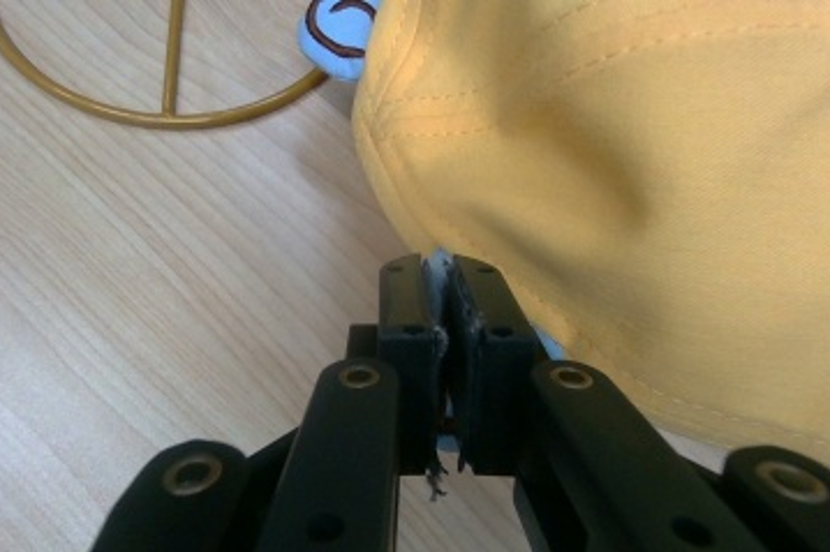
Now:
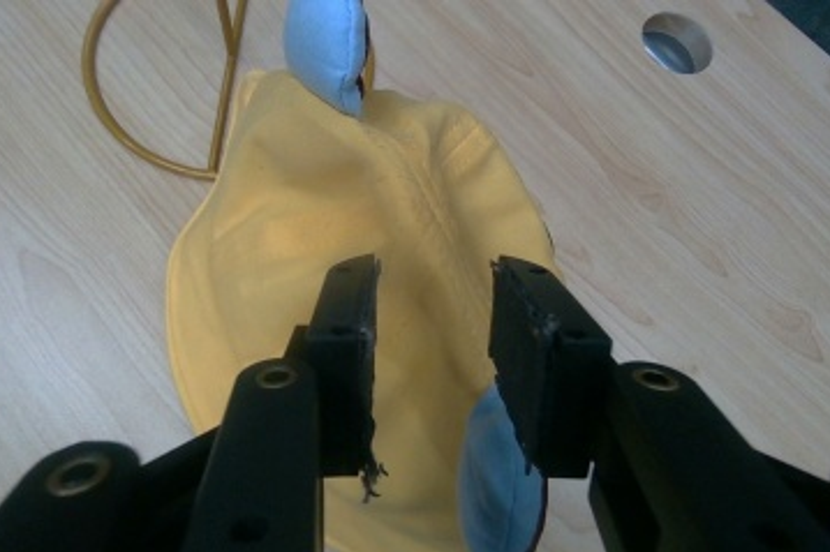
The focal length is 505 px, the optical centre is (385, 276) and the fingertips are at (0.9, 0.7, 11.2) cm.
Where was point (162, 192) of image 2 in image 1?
[102, 146]
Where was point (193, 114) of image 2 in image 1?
[134, 47]
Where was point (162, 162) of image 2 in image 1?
[98, 107]
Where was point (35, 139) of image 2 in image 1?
out of view
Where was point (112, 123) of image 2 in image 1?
[22, 62]
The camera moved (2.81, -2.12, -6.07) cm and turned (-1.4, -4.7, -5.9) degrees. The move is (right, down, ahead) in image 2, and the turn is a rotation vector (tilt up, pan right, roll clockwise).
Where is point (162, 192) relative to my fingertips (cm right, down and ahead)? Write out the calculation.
In image 1: (102, 146)
Lens distortion: small
Without the rotation = (102, 146) rotated by (1.4, 4.7, 5.9) degrees = (167, 113)
Disparity in y = 113 - 192 = -79 px
Pixels from centre = 113 - 276 = -163 px
Depth = (focal length * move down - pixels from centre * move ahead) / disparity = (505 * (-2.12) - (-163) * (-6.07)) / (-79) = (-1070.6 - 989.41) / (-79) = -2060.01 / (-79) = 26.1 cm
Right of the camera = (x - centre x) * depth / focal length = (162 - 385) * 26.1 / 505 = -11.5 cm
Down from the camera = (y - centre y) * depth / focal length = (192 - 276) * 26.1 / 505 = -4.3 cm
Offset = (right, down, depth) - fingertips = (-11.5, -4.3, 26.1) - (0.9, 0.7, 11.2) = (-12.4, -5.0, 14.9) cm
Between the fingers? no
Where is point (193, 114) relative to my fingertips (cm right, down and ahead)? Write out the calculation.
In image 1: (134, 47)
Lens distortion: small
Without the rotation = (134, 47) rotated by (1.4, 4.7, 5.9) degrees = (206, 18)
Disparity in y = 18 - 114 = -96 px
Pixels from centre = 18 - 276 = -258 px
Depth = (focal length * move down - pixels from centre * move ahead) / disparity = (505 * (-2.12) - (-258) * (-6.07)) / (-96) = (-1070.6 - 1566.06) / (-96) = -2636.66 / (-96) = 27.5 cm
Right of the camera = (x - centre x) * depth / focal length = (193 - 385) * 27.5 / 505 = -10.5 cm
Down from the camera = (y - centre y) * depth / focal length = (114 - 276) * 27.5 / 505 = -8.8 cm
Offset = (right, down, depth) - fingertips = (-10.5, -8.8, 27.5) - (0.9, 0.7, 11.2) = (-11.4, -9.5, 16.3) cm
Between the fingers? no
